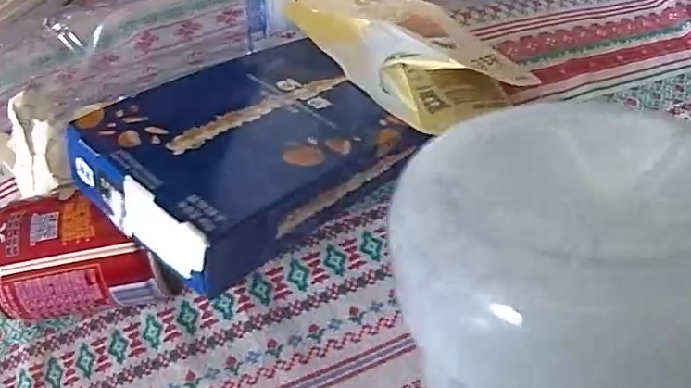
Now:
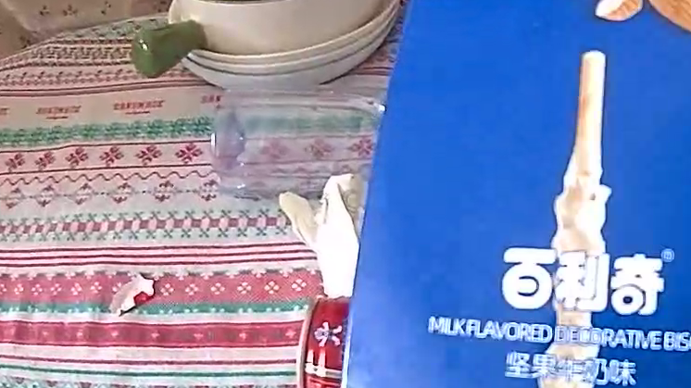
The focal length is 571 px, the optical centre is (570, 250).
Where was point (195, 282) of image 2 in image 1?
out of view
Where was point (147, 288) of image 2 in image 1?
out of view
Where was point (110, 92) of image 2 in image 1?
out of view
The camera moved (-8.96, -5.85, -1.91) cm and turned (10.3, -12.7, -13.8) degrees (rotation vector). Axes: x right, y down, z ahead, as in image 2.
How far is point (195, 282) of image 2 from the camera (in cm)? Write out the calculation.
Same point in image 1: out of view, so can't triangulate
Depth by eye ≈ 24.4 cm
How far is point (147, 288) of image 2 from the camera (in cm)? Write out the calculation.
Same point in image 1: out of view, so can't triangulate
Depth by eye ≈ 23.1 cm
